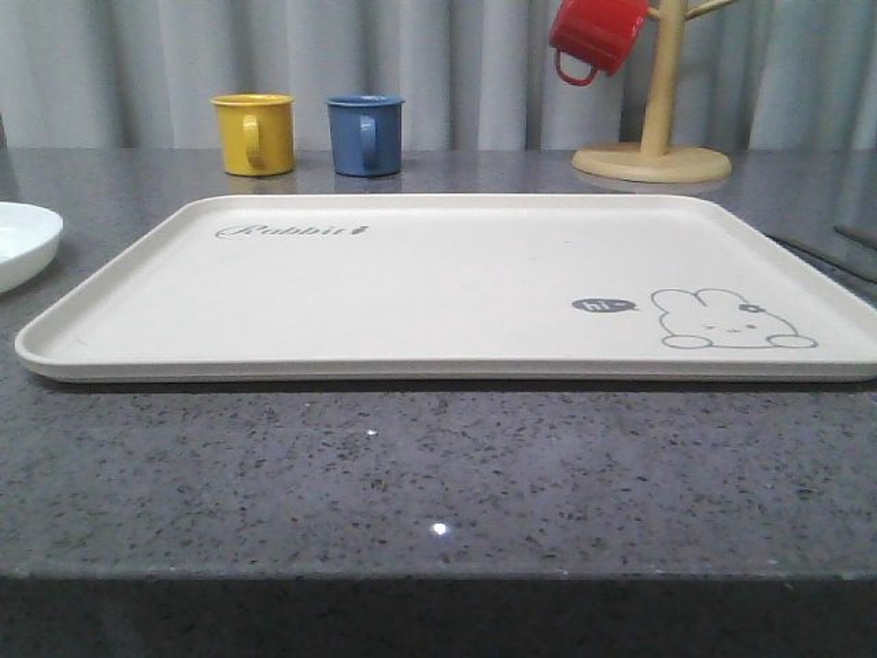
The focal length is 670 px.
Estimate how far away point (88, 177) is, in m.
0.785
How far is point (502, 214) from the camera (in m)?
0.502
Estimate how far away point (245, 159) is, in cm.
62.2
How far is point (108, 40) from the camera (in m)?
0.773
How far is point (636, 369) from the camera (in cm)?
26.4
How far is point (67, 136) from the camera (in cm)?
76.7
